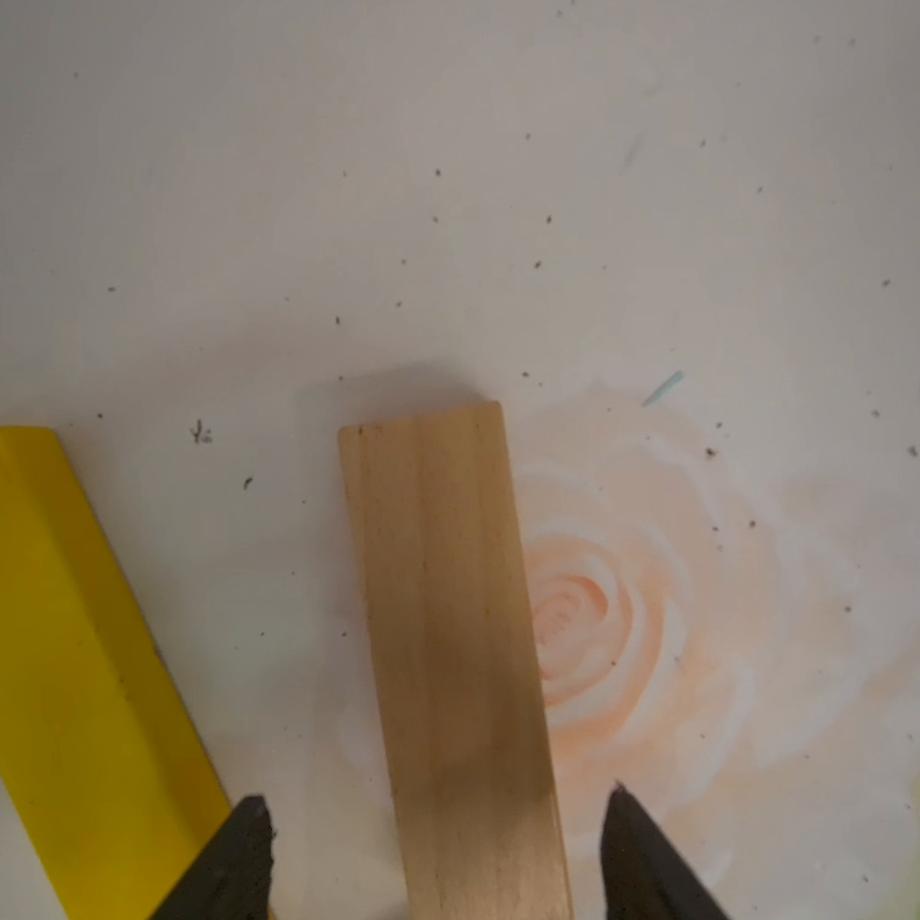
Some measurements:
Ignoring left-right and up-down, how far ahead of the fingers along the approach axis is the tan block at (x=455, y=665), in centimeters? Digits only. 2.0
